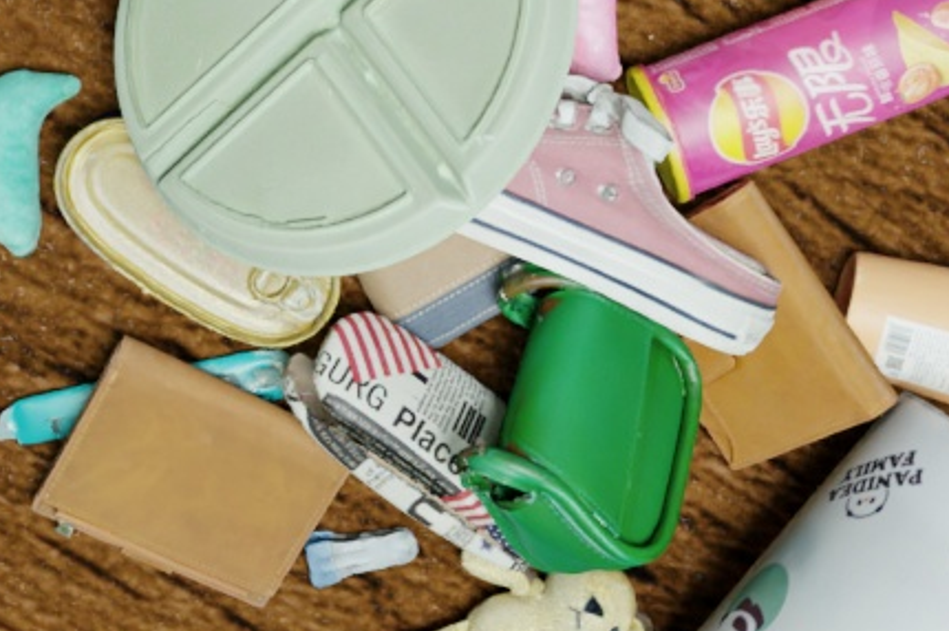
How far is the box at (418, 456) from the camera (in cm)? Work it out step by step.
Endpoints: (284, 391), (523, 565)
True span ~ 14.3 cm
Apparent span = sqrt((523 - 284)**2 + (565 - 391)**2) = 296 px
Focal length ~ 2030 px
Depth = focal length * true span / apparent span = 2030 * 14.3 / 296 = 98.1 cm
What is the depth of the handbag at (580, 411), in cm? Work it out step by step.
Endpoints: (576, 285), (576, 573)
True span ~ 13.8 cm
Apparent span = 573 - 285 = 288 px
Depth = focal length * true span / apparent span = 2030 * 13.8 / 288 = 97.3 cm
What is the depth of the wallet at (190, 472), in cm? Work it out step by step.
Endpoints: (80, 414), (314, 530)
True span ~ 12.9 cm
Apparent span = sqrt((314 - 80)**2 + (530 - 414)**2) = 261 px
Depth = focal length * true span / apparent span = 2030 * 12.9 / 261 = 100.3 cm
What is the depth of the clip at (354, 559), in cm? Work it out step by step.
Endpoints: (305, 564), (412, 533)
True span ~ 5.7 cm
Apparent span = sqrt((412 - 305)**2 + (564 - 533)**2) = 111 px
Depth = focal length * true span / apparent span = 2030 * 5.7 / 111 = 104.2 cm
